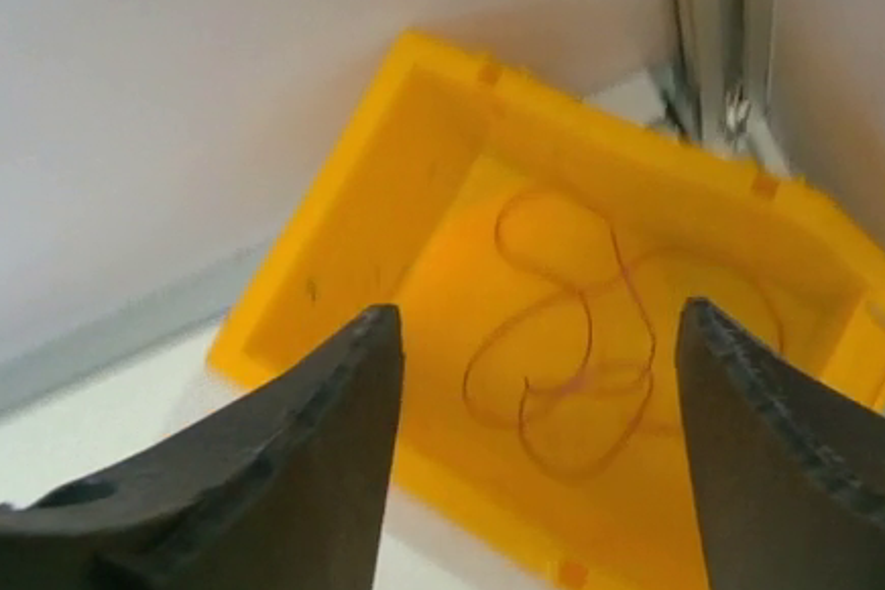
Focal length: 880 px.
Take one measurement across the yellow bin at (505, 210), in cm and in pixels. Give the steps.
Physical size ≈ 11.9 cm
Edges: (458, 520), (688, 144)
Size in the image = √((688 − 458)² + (520 − 144)²) = 441 px
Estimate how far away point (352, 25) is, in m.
0.27
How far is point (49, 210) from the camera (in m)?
0.30
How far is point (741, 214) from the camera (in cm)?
25.1
